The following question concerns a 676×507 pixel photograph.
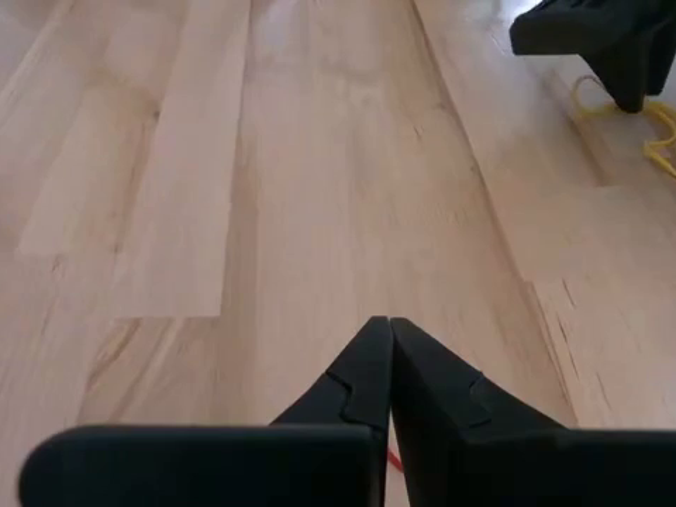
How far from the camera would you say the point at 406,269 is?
214 millimetres

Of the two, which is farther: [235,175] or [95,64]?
[95,64]

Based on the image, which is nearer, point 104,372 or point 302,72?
point 104,372

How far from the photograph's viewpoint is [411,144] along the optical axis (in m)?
0.27

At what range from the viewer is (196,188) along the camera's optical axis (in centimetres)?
23.7

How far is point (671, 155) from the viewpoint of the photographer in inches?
11.16

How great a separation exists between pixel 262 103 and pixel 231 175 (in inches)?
2.63

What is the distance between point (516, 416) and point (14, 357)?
188 millimetres

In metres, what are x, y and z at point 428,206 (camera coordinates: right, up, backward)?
(0.048, 0.025, -0.240)

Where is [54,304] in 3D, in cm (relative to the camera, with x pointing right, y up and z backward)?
(-11.7, -2.1, -19.1)

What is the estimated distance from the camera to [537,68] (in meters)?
0.34

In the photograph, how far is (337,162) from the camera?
10.10 inches

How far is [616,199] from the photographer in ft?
0.83

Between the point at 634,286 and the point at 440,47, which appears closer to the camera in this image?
the point at 634,286

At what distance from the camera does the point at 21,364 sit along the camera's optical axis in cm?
17.4

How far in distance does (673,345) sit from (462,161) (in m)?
0.14

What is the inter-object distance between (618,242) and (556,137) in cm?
8.7
